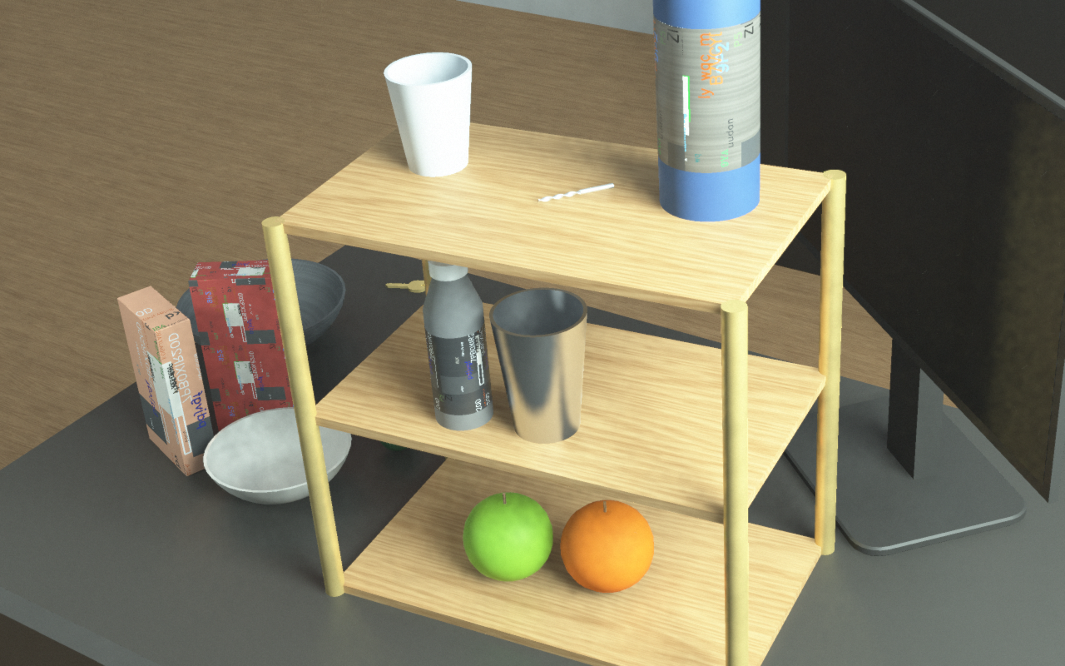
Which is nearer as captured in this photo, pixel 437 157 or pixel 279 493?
pixel 437 157

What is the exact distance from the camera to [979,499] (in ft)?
4.85

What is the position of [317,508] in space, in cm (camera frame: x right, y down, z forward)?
(-18.3, 14.9, 138.9)

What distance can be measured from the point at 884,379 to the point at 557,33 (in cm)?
218.4

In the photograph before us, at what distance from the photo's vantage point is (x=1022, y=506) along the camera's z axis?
1464 millimetres

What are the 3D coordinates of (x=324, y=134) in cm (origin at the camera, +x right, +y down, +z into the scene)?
(-58.1, -55.6, 456.2)

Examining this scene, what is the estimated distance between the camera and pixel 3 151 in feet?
15.14

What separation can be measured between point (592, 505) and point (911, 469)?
1.057 feet

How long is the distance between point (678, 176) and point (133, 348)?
659 mm

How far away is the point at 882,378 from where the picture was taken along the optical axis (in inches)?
129.89

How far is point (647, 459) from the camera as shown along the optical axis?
1.26 meters

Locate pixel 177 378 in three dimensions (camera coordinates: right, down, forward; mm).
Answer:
(-340, 43, 1562)

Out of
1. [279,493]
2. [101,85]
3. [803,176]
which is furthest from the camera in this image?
[101,85]

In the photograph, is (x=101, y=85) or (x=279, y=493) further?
(x=101, y=85)

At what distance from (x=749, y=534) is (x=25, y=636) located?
2.065ft

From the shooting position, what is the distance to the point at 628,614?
1.38 m

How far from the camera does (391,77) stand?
1297 millimetres

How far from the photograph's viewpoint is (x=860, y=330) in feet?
11.37

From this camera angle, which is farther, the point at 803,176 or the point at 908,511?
the point at 908,511

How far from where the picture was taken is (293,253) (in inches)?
155.66

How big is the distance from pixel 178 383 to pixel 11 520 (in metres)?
0.21

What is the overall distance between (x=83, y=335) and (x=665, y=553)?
2.51m

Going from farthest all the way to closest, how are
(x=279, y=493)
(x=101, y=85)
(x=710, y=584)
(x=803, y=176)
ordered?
(x=101, y=85)
(x=279, y=493)
(x=710, y=584)
(x=803, y=176)
